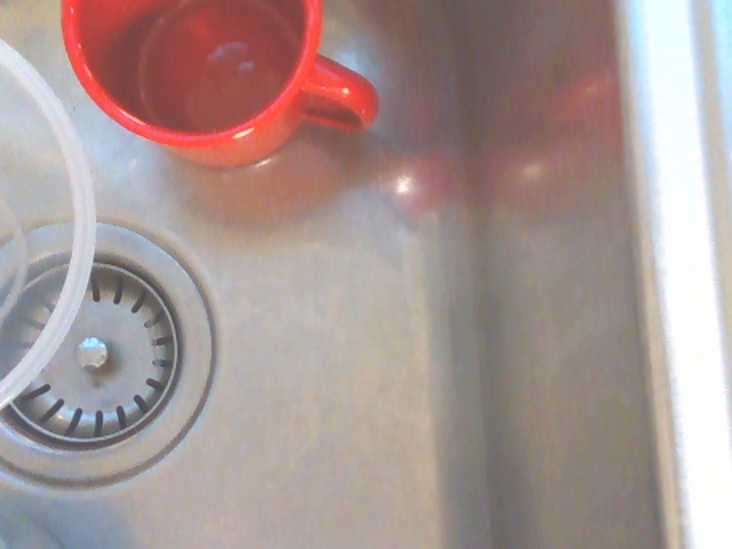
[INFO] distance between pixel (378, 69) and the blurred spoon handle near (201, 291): not visible
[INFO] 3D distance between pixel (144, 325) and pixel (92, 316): 2 cm
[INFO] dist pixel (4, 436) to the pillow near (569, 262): not found
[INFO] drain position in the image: (90, 356)
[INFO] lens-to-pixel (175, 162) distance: 40 cm
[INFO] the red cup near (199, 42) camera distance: 40 cm
